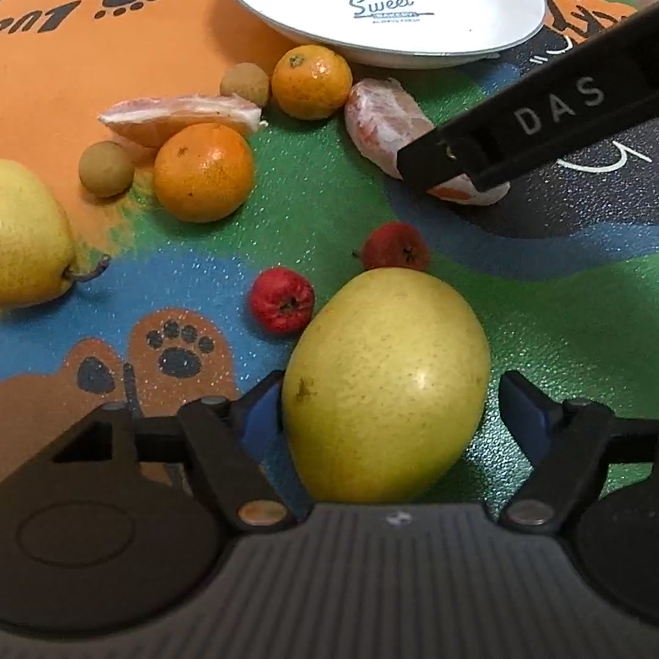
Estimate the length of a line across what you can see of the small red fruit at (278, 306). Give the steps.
Real size ≈ 2.3 cm
Opposite edges: (266, 331), (296, 273)
Apparent size = √((296 − 266)² + (331 − 273)²) = 65 px
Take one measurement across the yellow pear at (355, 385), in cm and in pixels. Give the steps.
Real size ≈ 5.7 cm
Opposite edges: (283, 385), (487, 385)
Apparent size = 487 − 283 = 204 px
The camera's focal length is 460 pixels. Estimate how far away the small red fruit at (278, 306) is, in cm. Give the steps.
Distance from the camera = focal length × real size ÷ apparent size = 460 × 2.3 ÷ 65 = 16.3 cm
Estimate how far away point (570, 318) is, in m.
0.197
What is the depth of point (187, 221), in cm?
17.0
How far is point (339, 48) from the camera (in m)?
0.203
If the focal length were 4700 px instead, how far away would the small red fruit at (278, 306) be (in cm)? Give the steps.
Distance from the camera = focal length × real size ÷ apparent size = 4700 × 2.3 ÷ 65 = 166.3 cm
